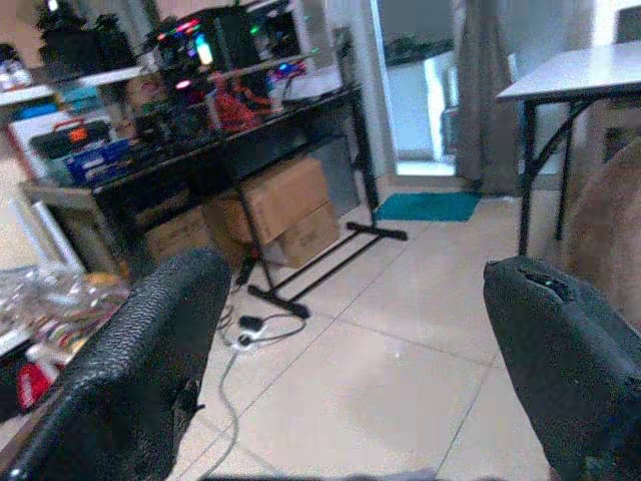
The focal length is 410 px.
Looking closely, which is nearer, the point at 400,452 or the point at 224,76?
the point at 400,452

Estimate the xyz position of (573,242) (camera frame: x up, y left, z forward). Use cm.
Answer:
(-0.1, -38.4, 63.0)

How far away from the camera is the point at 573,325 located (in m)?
0.070

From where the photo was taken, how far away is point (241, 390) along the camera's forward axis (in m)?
1.200

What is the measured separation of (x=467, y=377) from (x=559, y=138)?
2.120ft

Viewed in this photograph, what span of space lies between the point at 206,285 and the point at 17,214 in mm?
1744

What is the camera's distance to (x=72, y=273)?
4.360 feet

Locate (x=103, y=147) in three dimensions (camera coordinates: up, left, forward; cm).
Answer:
(32.1, 76.7, 138.8)

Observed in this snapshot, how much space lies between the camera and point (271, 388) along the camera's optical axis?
118.3 centimetres

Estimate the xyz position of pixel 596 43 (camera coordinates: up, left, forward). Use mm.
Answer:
(607, -829, 1244)

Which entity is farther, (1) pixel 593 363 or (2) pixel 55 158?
(2) pixel 55 158

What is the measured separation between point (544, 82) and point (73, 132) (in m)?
1.439

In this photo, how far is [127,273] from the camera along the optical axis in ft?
3.988

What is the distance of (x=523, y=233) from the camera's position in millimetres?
1017

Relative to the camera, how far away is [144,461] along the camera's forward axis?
65mm

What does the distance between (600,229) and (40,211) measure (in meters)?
1.480

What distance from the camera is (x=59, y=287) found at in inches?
44.20

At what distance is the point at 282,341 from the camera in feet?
4.432

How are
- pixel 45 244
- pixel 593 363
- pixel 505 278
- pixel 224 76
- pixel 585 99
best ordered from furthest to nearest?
pixel 45 244 > pixel 224 76 > pixel 585 99 > pixel 505 278 > pixel 593 363

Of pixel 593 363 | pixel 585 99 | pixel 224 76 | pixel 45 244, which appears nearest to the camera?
pixel 593 363

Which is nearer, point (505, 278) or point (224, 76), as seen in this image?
point (505, 278)

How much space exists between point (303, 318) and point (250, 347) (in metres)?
0.207

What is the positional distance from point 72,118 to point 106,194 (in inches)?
20.84
